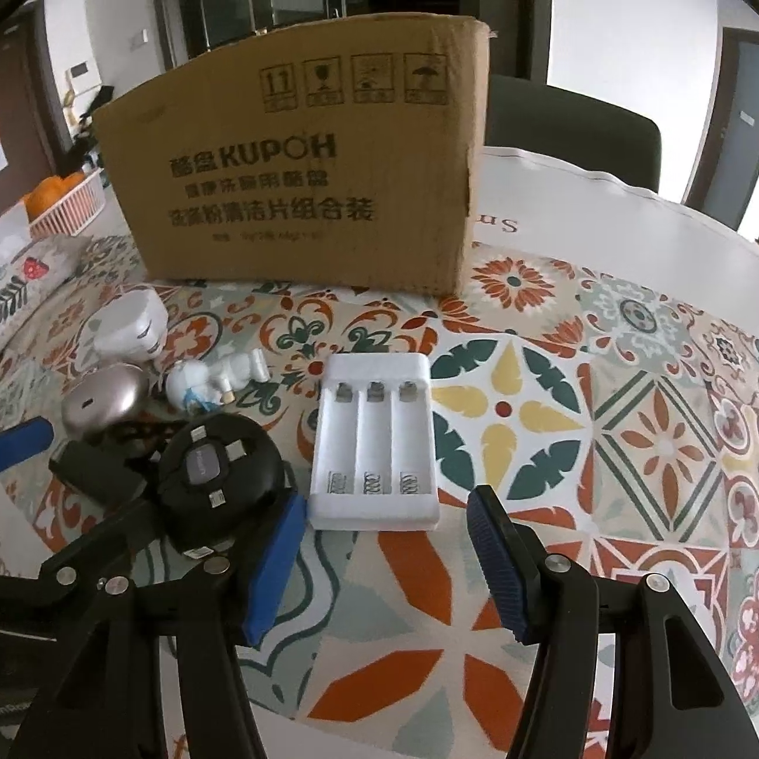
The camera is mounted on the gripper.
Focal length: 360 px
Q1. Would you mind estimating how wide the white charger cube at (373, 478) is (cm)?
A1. 4.6

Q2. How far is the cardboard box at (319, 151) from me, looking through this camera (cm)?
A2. 13.3

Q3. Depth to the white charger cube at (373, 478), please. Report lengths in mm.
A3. 132

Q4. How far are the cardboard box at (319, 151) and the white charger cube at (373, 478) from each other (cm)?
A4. 14.5

